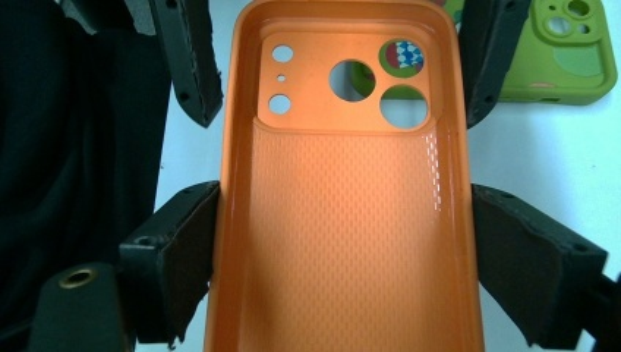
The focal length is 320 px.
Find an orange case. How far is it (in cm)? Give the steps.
Location: (346, 263)
Endpoints: (221, 176), (467, 176)
Size in the image = 467 - 221 = 246 px
Physical size ≈ 6.5 cm
Depth = focal length * physical size / size in the image = 320 * 6.5 / 246 = 8.5 cm
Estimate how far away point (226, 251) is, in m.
0.083
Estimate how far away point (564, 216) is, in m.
0.177
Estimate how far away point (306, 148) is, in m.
0.093
